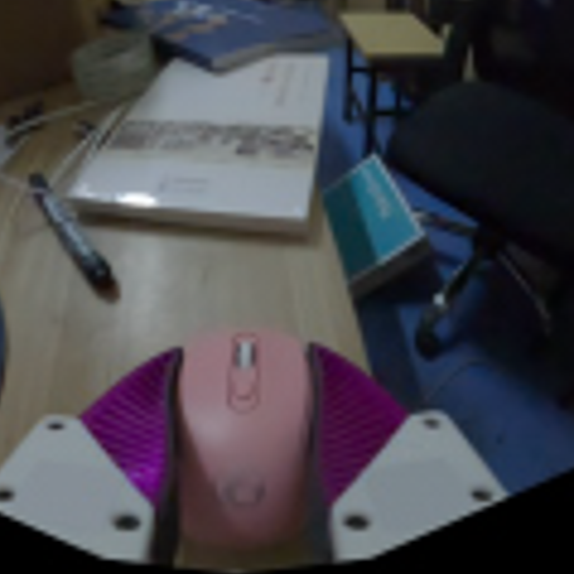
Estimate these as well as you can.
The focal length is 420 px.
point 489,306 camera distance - 1087 millimetres
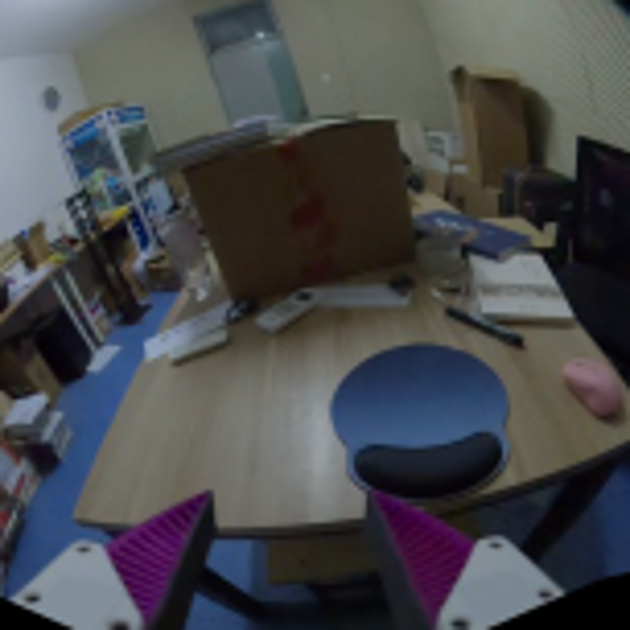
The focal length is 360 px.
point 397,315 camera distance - 609 millimetres
